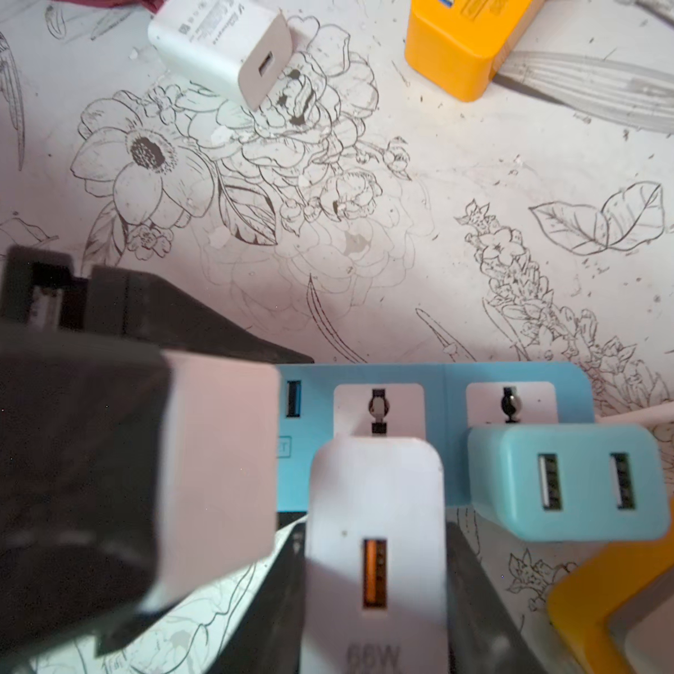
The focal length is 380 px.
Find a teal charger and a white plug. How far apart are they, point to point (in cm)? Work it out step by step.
Teal charger: at (561, 481), depth: about 9.2 cm
White plug: at (374, 529), depth: about 7.8 cm
Gap in the image plane: about 4.6 cm
Depth gap = 9.2 - 7.8 = 1.4 cm
Straight-line distance = sqrt(gap in the image plane^2 + depth gap^2) = sqrt(4.6^2 + 1.4^2) = 4.8 cm
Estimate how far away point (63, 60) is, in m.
0.23
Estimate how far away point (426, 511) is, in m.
0.08
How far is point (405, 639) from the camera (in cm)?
7.3
